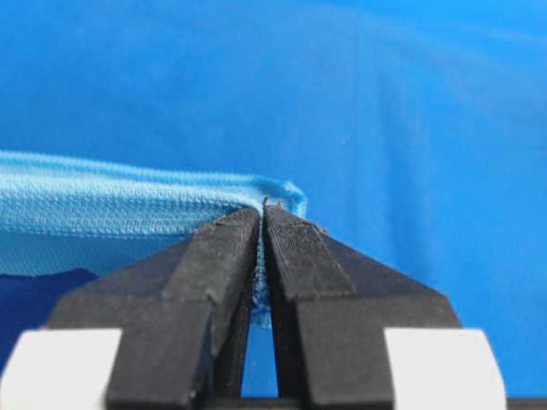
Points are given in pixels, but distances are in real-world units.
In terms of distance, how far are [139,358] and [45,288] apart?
0.161 metres

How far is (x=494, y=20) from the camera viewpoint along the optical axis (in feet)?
1.194

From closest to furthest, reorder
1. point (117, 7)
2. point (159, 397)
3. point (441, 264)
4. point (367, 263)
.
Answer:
point (159, 397)
point (367, 263)
point (441, 264)
point (117, 7)

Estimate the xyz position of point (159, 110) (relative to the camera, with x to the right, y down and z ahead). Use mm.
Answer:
(-56, -47, 287)

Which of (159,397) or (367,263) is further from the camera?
(367,263)

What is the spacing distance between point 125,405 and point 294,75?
10.30 inches

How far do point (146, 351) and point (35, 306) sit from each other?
158mm

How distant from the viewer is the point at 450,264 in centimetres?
26.3

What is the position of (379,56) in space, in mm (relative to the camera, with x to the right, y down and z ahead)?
(60, -84, 331)

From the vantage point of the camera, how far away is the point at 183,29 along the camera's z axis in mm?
320

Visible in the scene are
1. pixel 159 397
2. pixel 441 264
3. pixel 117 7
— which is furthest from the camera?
pixel 117 7

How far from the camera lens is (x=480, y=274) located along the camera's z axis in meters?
0.263

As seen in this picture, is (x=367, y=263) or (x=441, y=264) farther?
(x=441, y=264)

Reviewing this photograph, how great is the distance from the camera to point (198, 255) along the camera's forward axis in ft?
0.374

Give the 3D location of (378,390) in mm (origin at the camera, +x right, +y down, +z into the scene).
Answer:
(13, 23, 74)

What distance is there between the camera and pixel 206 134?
0.283 metres

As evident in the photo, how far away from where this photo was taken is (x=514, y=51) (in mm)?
351

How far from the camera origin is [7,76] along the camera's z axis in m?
0.284

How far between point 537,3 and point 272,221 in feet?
1.060

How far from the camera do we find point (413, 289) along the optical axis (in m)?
0.097

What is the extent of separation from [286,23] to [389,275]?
0.842 feet

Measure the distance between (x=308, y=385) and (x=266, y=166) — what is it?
0.675 ft
